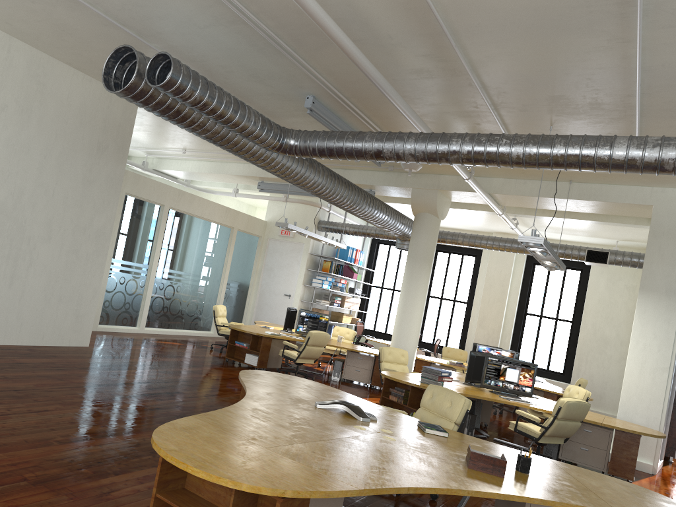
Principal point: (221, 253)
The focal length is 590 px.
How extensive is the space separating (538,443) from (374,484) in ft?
19.3

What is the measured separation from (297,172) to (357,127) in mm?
1390

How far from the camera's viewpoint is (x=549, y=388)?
464 inches

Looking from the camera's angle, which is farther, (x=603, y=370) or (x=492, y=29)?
(x=603, y=370)

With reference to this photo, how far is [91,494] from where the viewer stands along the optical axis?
4122 millimetres

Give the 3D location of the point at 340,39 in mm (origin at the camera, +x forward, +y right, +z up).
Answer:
(5386, 1103, 1971)

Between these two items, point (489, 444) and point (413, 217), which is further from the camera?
point (413, 217)

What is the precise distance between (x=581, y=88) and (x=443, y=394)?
12.0 ft

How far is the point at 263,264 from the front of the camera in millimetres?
17201

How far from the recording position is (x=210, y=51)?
741cm

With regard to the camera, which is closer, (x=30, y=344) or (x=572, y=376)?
(x=30, y=344)

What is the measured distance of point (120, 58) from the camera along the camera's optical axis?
6280mm

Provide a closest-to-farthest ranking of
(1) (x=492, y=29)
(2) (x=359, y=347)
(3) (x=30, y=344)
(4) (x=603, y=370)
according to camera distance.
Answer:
1. (1) (x=492, y=29)
2. (3) (x=30, y=344)
3. (2) (x=359, y=347)
4. (4) (x=603, y=370)

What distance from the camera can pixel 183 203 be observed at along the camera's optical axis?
558 inches

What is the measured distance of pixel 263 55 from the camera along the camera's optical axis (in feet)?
23.6

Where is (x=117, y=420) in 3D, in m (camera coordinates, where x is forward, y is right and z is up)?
(6.07, -1.08, -1.74)

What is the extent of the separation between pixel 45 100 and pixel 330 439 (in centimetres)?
699

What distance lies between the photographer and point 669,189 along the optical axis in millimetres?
9291

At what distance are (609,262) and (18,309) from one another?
11504 mm

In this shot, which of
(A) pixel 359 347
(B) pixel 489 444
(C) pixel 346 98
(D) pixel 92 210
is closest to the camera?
(B) pixel 489 444

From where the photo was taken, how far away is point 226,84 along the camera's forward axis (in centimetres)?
857

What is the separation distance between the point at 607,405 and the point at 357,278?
712 centimetres

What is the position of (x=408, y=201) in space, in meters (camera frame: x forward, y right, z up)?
(14.42, 4.61, 1.29)
